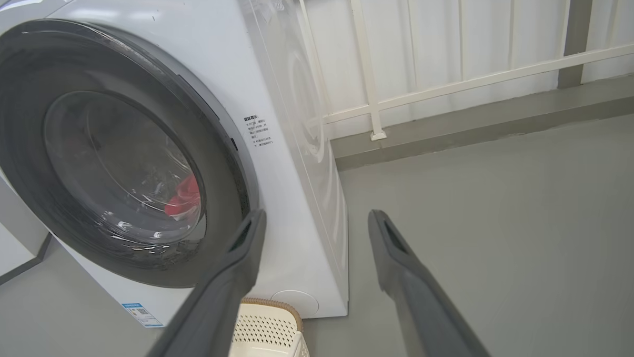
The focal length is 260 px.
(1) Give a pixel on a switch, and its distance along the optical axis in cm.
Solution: not in view
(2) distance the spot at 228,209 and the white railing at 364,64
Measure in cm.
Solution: 91.1
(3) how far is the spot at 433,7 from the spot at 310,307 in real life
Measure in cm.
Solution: 118.0
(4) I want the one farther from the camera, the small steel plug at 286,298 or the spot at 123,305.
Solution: no small steel plug in view
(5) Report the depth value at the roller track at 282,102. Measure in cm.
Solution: no roller track visible
